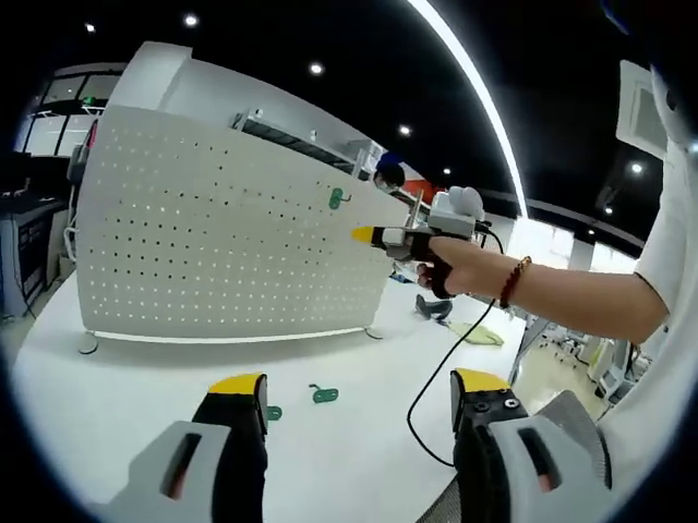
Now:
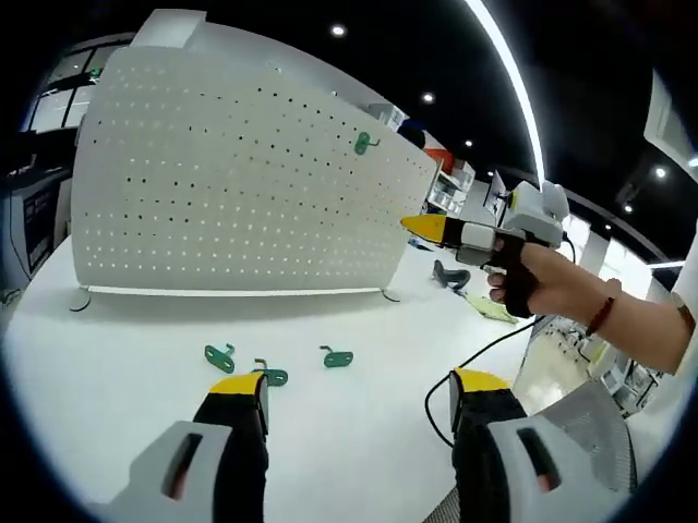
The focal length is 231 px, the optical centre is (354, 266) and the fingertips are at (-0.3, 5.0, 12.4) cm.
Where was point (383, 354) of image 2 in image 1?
[367, 389]
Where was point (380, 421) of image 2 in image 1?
[368, 448]
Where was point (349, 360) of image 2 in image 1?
[335, 395]
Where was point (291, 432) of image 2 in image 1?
[288, 459]
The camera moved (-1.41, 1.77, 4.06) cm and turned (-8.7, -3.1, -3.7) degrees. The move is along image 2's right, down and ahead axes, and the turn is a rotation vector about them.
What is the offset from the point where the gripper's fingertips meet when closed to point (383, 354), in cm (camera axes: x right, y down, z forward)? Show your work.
Same point in image 1: (367, 389)
Lens distortion: too large to triangulate
Depth by eye: about 36.2 cm
Right of the camera: about 4.8 cm
Down from the camera: about 14.6 cm
From the fingertips = (right, down, depth) - fingertips = (4.8, 14.6, 36.2) - (-0.3, 5.0, 12.4) = (5.1, 9.6, 23.8) cm
Would the fingertips close on that exact spot? no
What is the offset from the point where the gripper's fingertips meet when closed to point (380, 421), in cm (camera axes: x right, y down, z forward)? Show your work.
Same point in image 1: (368, 448)
Lens distortion: too large to triangulate
Depth by eye: about 23.1 cm
Right of the camera: about 3.0 cm
Down from the camera: about 18.5 cm
From the fingertips = (right, down, depth) - fingertips = (3.0, 18.5, 23.1) - (-0.3, 5.0, 12.4) = (3.3, 13.5, 10.7) cm
Would the fingertips close on that exact spot? no
